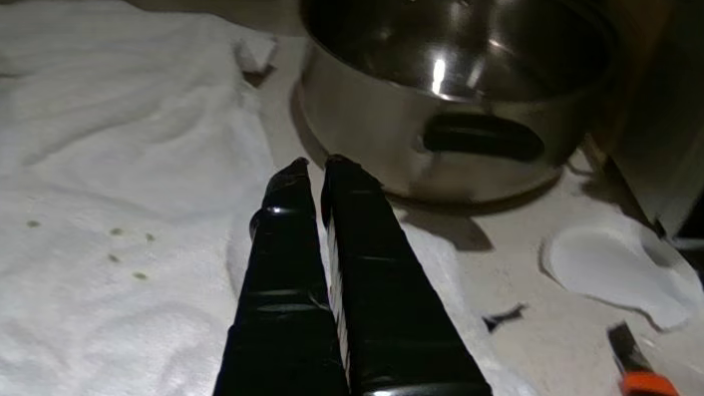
Question: Depth reading at the steel pan seen at <452, 69>?
a: 1779 millimetres b: 618 millimetres c: 1049 millimetres
Answer: b

Question: How much depth separates the spot at pixel <640, 2> from the spot at pixel <466, 49>?
a: 181 millimetres b: 107 millimetres
Answer: b

Question: What depth would a depth sensor at the camera report for the spot at pixel <72, 320>?
a: 386 millimetres b: 659 millimetres
Answer: a

